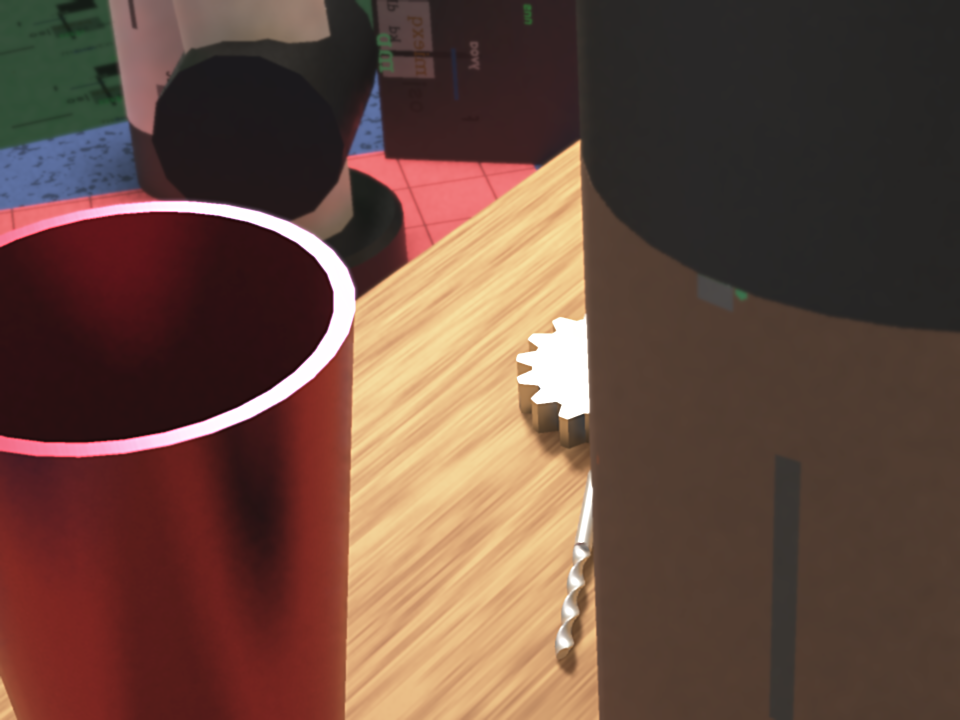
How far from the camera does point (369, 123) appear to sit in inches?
49.19

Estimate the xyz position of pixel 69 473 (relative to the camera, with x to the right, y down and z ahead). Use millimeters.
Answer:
(-57, 16, 311)

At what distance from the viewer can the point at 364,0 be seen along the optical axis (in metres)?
2.956

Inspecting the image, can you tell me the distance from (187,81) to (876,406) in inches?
31.67

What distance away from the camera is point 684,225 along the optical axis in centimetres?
23.5

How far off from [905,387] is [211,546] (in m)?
0.128

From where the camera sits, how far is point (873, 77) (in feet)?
0.695

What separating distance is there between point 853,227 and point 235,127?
0.814 metres

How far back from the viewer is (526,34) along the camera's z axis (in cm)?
115.5

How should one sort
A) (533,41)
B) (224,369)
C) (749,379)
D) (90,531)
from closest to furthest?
(749,379), (90,531), (224,369), (533,41)

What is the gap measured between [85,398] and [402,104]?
0.826m

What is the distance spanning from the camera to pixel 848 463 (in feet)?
0.778

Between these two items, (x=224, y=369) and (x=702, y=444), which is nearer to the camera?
(x=702, y=444)

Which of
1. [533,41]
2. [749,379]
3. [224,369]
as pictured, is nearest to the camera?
[749,379]

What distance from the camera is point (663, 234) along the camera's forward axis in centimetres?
23.9

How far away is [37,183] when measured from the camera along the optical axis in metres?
1.212

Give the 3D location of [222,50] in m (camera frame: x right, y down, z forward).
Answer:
(-0.115, -0.139, 1.001)

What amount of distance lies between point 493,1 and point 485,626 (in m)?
0.756

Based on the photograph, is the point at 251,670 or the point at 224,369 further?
the point at 224,369

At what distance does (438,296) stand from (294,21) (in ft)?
1.664

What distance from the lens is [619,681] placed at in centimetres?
28.8

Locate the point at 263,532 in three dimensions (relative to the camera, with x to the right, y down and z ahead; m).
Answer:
(-0.032, 0.025, 0.329)
